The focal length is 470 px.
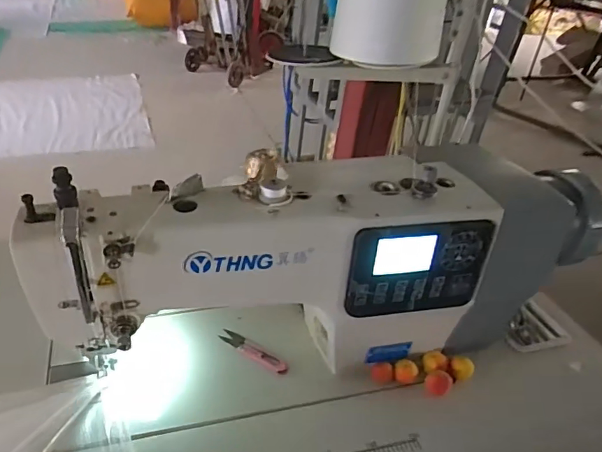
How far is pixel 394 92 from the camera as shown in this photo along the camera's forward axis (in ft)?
3.574

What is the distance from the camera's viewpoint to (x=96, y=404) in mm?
485

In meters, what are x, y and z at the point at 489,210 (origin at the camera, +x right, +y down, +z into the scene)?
(0.180, -0.011, 0.491)

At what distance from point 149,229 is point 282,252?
12.3 centimetres

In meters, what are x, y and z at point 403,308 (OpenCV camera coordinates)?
(0.104, 0.089, 0.506)

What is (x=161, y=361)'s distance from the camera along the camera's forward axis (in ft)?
1.824

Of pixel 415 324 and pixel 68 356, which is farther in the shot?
pixel 415 324

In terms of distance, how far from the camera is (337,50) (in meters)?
0.758

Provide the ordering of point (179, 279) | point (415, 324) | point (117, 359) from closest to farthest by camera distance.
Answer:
point (179, 279) → point (117, 359) → point (415, 324)

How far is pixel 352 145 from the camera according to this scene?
1181 millimetres

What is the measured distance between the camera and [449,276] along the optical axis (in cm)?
50.1

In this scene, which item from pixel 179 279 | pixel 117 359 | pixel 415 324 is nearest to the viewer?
pixel 179 279

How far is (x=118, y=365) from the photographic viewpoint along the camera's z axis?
53.8 centimetres

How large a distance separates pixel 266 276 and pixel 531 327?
0.416 metres

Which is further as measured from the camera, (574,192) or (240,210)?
(574,192)

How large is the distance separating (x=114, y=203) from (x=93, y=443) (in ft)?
0.814

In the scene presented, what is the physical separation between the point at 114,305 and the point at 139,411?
183mm

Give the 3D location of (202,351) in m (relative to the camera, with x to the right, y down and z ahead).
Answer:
(-0.125, 0.159, 0.572)

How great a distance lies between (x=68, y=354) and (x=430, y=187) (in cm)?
45.6

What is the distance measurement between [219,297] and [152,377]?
0.605 feet

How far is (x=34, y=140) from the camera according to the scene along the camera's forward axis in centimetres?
242.9

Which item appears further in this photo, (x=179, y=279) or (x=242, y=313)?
(x=242, y=313)

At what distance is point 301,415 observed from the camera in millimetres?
568
